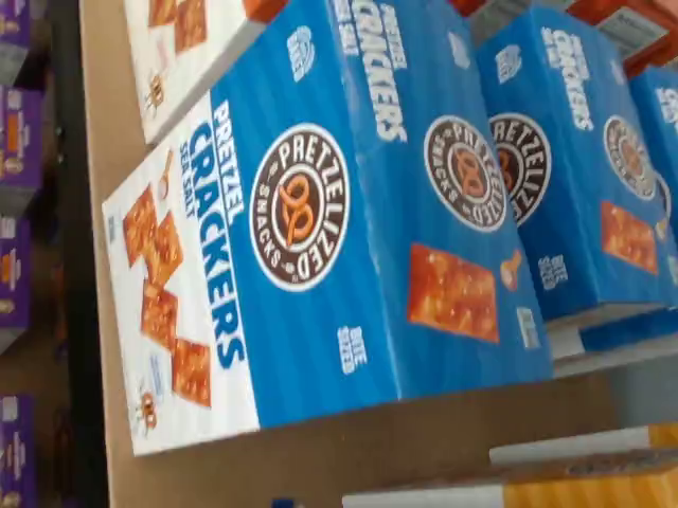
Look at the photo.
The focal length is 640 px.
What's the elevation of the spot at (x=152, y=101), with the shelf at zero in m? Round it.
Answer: 0.02 metres
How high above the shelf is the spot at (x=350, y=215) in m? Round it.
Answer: 0.20 metres
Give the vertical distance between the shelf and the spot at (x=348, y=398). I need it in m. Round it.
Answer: 0.19 metres
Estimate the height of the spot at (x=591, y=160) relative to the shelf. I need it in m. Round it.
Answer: 0.21 metres
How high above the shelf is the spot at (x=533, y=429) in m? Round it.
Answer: 0.00 metres
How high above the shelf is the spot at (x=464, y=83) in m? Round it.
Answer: 0.22 metres
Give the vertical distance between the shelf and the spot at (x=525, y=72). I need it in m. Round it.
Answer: 0.20 metres
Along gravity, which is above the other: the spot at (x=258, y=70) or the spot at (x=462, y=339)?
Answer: the spot at (x=462, y=339)
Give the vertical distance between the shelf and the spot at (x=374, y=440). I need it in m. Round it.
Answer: 0.00 metres
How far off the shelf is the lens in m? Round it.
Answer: 0.34 metres
